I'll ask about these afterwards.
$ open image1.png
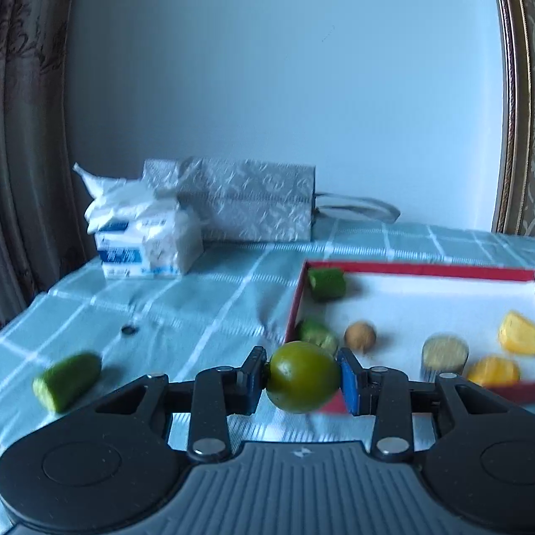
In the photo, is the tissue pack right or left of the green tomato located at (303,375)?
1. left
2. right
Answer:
1. left
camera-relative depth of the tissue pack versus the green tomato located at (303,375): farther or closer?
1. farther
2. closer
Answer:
1. farther
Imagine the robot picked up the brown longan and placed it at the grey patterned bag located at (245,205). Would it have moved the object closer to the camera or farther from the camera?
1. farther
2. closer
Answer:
1. farther
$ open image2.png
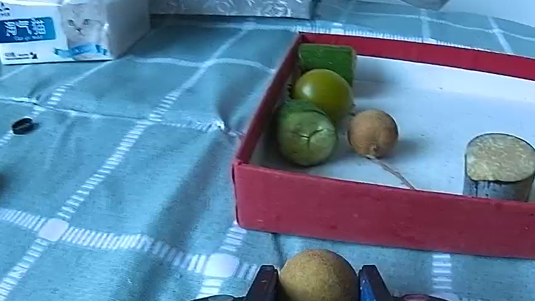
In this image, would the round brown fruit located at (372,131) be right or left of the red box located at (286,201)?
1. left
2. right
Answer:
2. right
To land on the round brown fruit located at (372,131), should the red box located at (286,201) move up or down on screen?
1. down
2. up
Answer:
2. up
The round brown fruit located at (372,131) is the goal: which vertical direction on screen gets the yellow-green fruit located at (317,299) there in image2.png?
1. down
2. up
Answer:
2. up
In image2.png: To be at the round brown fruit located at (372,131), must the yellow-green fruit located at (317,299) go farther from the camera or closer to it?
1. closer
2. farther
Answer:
2. farther
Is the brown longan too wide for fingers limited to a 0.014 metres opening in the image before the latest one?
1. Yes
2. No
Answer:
1. Yes
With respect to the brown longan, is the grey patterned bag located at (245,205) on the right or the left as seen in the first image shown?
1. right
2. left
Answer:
2. left
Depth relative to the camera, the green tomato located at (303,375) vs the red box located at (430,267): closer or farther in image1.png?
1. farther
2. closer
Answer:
2. closer
